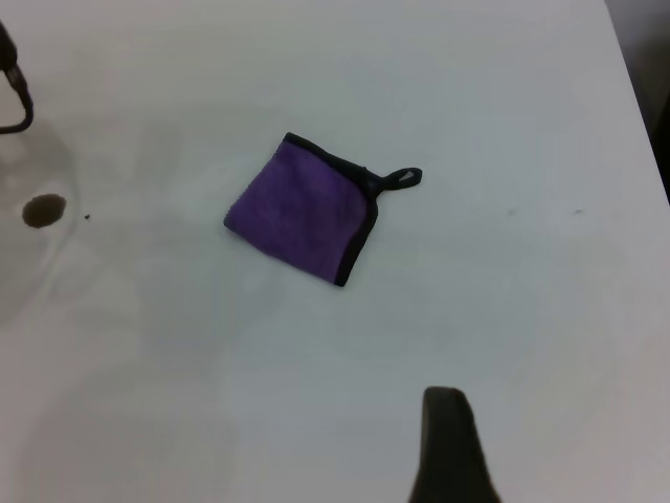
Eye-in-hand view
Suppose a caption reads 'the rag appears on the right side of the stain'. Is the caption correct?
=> yes
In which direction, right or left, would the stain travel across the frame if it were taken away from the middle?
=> left
